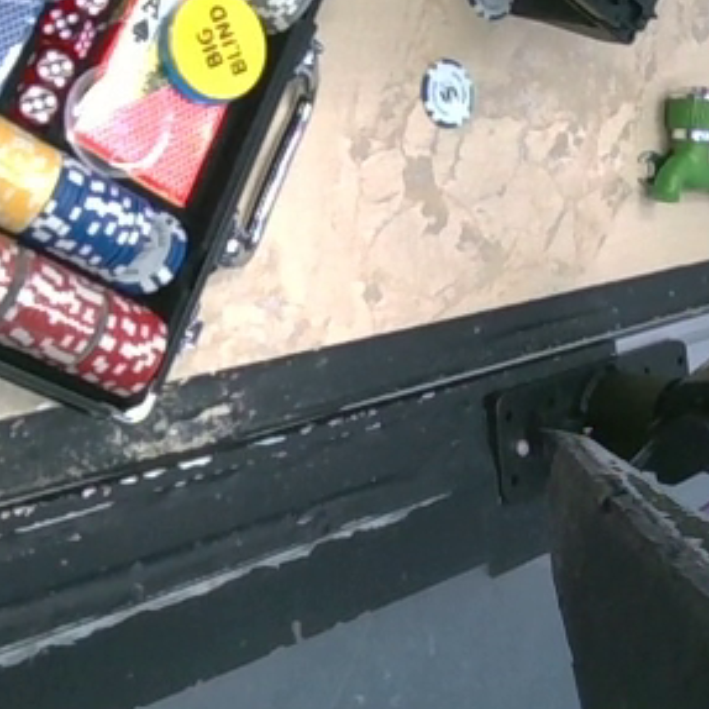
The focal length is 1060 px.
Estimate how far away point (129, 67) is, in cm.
47.0
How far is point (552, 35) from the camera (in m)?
0.685
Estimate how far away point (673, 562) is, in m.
0.097
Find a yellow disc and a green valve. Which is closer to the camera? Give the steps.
Yellow disc: at (213, 30), depth ≈ 48.4 cm
Green valve: at (700, 124), depth ≈ 75.2 cm
Depths: 48.4 < 75.2
Closer: yellow disc
